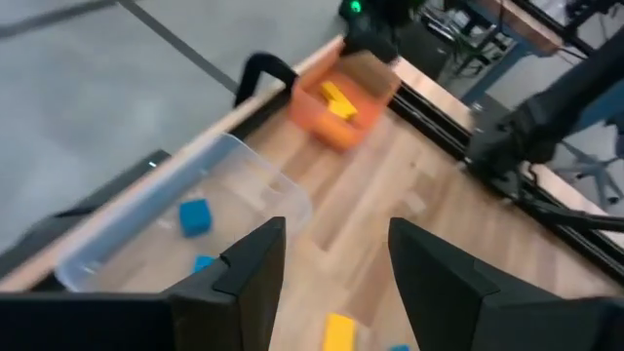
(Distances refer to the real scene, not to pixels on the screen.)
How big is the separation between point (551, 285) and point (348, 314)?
38.6 cm

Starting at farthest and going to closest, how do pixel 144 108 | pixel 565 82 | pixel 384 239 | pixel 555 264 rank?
pixel 144 108 > pixel 555 264 > pixel 565 82 > pixel 384 239

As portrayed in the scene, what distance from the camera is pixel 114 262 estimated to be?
312 millimetres

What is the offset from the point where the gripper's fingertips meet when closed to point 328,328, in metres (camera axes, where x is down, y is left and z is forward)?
(0.146, -0.006, 0.238)

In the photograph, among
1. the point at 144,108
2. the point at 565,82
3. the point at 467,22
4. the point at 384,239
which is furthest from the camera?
the point at 467,22

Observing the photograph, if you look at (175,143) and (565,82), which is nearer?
(565,82)

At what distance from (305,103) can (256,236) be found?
39.6 centimetres

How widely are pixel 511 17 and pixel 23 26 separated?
2.105 metres

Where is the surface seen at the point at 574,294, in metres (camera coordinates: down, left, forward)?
(0.198, -0.444, 0.531)

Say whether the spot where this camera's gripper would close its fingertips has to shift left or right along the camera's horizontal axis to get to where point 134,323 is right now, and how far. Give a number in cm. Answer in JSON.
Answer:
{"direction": "left", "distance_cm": 3.0}

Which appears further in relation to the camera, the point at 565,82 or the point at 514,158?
the point at 514,158

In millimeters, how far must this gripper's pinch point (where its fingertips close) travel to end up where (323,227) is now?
315

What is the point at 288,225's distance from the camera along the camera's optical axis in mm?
404

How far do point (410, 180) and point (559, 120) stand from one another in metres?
0.248

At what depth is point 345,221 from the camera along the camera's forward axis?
0.438 m

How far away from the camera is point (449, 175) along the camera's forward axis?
1.876 ft

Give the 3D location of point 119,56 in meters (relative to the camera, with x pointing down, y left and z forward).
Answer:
(-0.598, 0.951, 1.529)

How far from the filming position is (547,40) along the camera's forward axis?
124.6cm

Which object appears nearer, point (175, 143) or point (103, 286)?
point (103, 286)

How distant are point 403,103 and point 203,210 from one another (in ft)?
1.422

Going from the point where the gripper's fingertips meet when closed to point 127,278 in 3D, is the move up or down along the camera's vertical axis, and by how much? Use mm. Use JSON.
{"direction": "down", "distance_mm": 80}

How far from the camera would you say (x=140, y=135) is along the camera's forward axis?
53.22 inches

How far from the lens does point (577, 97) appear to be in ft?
1.539

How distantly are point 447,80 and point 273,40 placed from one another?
1397 mm

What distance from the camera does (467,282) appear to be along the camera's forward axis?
0.211 ft

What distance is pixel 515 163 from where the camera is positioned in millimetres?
561

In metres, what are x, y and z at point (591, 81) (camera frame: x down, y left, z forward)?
(-0.140, -0.401, 0.451)
